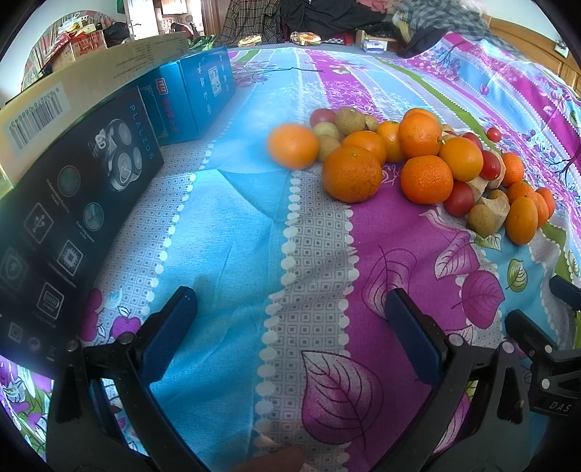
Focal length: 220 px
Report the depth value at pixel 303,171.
Maybe 162 millimeters.

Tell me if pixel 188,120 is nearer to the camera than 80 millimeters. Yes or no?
No.

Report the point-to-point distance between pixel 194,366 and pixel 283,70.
My estimate is 496 millimeters.

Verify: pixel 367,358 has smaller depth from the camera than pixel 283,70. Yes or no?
Yes.

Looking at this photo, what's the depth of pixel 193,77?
161 millimeters, roughly.

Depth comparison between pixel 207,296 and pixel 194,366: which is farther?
Farther: pixel 207,296

